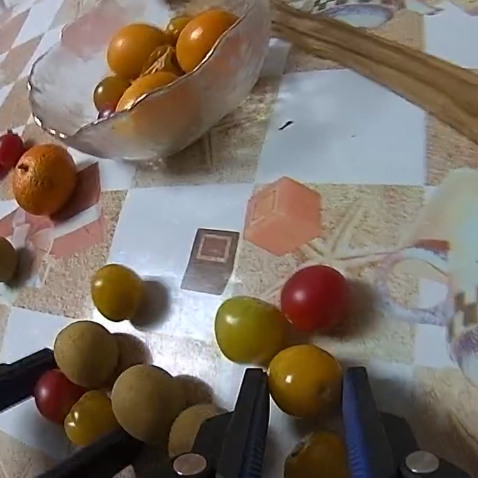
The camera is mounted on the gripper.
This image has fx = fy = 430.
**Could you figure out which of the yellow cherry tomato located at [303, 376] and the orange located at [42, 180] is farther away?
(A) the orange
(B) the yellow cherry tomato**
A

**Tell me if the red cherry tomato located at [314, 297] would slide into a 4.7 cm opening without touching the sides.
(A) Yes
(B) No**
A

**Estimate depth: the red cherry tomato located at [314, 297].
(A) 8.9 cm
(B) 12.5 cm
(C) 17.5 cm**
B

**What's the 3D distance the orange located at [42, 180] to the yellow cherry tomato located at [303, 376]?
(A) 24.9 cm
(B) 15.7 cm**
B

